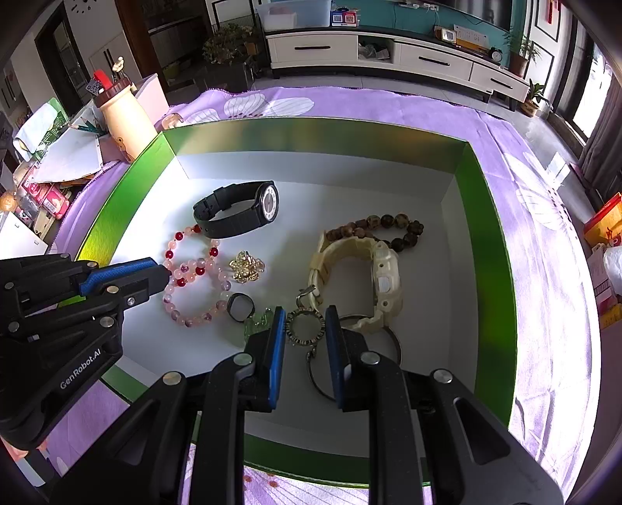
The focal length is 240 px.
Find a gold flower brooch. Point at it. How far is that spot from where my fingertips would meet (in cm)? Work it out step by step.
Where the fingertips would meet: at (309, 318), depth ≈ 12.9 cm
Gold flower brooch: at (246, 266), depth ≈ 17.2 cm
Forward = object depth - fingertip depth = 17.2 - 12.9 = 4.3 cm
Right of the fingertips ≈ -4.6 cm
Down from the fingertips ≈ -2.6 cm
Total distance = √(forward² + right² + down²) = √(4.3² + (-4.6)² + (-2.6)²) = 6.8 cm
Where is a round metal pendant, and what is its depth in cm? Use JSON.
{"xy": [305, 326], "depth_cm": 15.7}
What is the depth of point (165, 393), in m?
0.055
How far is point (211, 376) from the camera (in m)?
0.065
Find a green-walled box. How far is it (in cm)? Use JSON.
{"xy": [488, 218], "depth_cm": 11.2}
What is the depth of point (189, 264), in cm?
18.3
